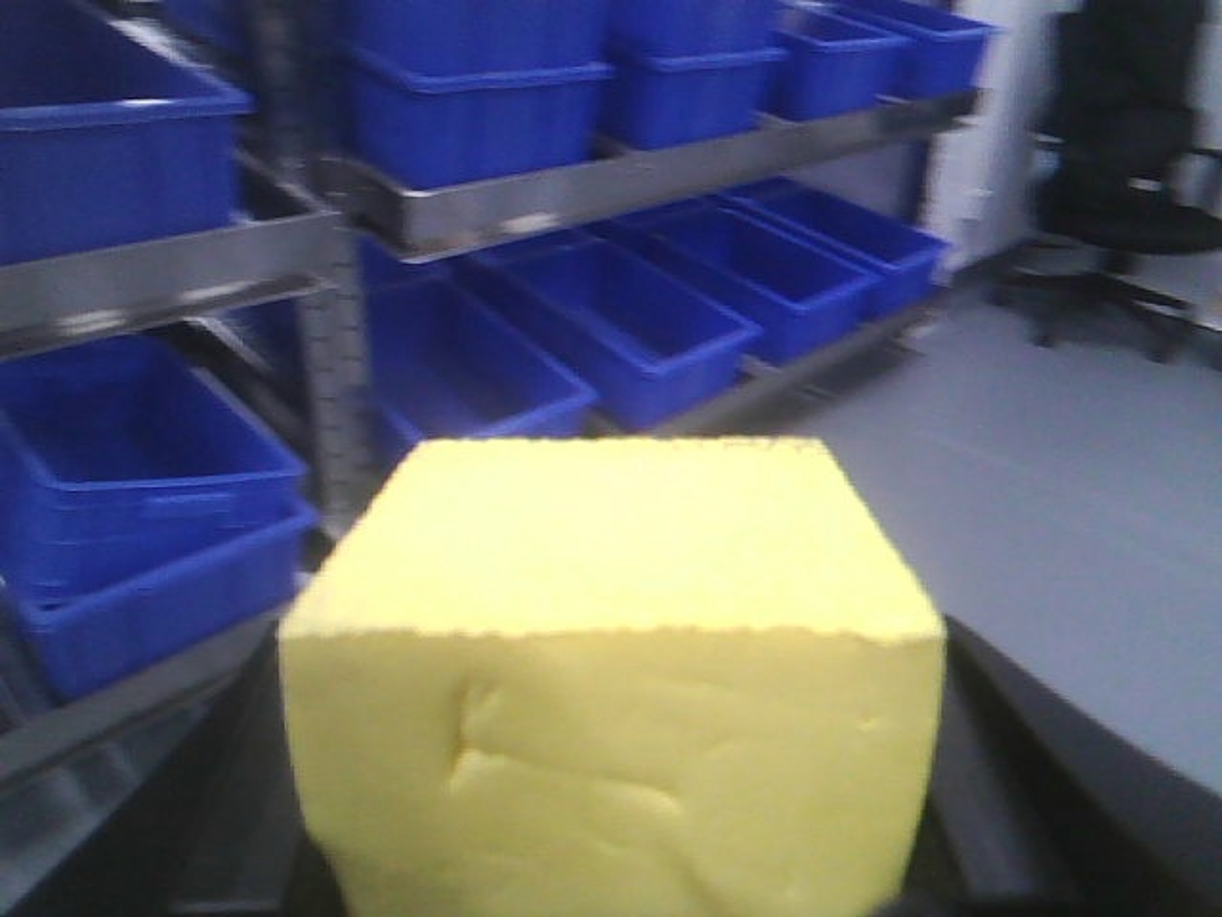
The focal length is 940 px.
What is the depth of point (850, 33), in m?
2.009
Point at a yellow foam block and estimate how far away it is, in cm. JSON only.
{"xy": [611, 671], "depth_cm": 8.0}
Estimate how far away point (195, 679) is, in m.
1.250
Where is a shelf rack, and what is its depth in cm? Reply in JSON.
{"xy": [478, 201], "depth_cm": 132.3}
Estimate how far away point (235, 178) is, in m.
1.066
